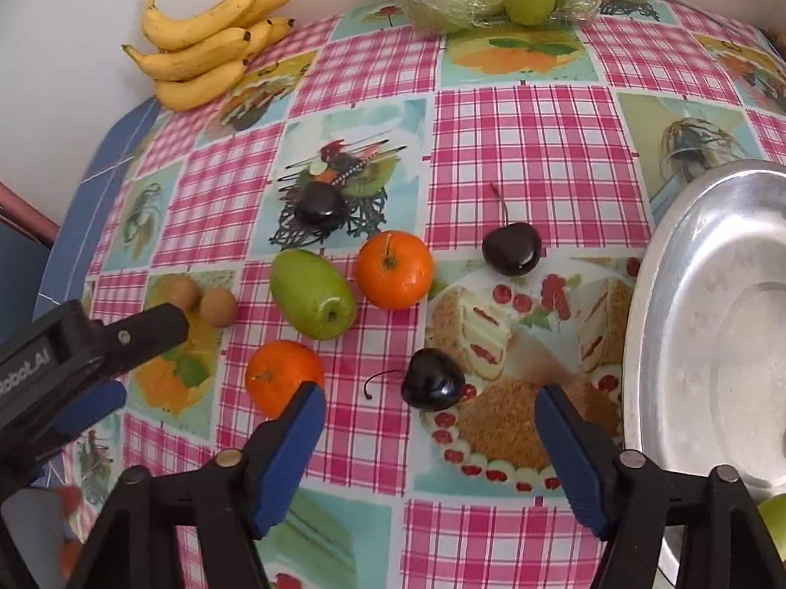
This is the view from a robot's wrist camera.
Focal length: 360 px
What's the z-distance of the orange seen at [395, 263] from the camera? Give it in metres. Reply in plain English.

The orange seen at [395, 263] sits about 0.157 m away.

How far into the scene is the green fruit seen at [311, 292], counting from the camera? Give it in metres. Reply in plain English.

Approximately 0.157 m.

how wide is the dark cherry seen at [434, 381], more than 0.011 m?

Yes.

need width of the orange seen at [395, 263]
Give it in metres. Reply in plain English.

I'd estimate 0.036 m.

